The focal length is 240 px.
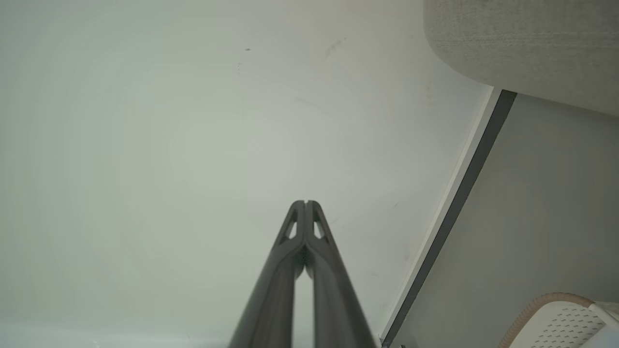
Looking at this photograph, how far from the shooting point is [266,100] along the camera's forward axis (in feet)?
1.612

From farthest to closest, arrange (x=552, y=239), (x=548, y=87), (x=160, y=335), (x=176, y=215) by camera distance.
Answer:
(x=160, y=335) → (x=176, y=215) → (x=552, y=239) → (x=548, y=87)

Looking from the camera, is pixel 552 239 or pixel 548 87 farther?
pixel 552 239

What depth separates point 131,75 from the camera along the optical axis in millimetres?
455

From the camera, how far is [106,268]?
2.323 feet

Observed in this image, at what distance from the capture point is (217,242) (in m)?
0.673

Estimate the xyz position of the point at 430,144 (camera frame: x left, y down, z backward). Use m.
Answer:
(-0.290, -0.116, -0.551)

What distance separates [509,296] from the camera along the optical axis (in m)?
0.492

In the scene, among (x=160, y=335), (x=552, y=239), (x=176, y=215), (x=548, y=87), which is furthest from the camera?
(x=160, y=335)

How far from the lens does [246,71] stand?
46.3cm

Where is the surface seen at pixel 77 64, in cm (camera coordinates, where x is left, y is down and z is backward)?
(45.3, -25.5, -43.8)

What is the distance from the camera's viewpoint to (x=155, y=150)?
0.534 metres

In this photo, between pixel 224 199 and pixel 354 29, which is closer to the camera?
pixel 354 29

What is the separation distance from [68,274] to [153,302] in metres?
0.269

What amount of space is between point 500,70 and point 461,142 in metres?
0.357

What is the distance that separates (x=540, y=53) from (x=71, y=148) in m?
0.805

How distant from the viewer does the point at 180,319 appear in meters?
0.841

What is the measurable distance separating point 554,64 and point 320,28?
1.225ft

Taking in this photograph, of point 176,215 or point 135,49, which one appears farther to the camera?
point 176,215

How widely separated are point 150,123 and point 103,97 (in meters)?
0.101

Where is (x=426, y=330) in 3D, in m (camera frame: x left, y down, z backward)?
(-0.390, 0.452, -0.754)

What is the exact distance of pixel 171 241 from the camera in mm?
665

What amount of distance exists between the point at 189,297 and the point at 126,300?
22.5 cm
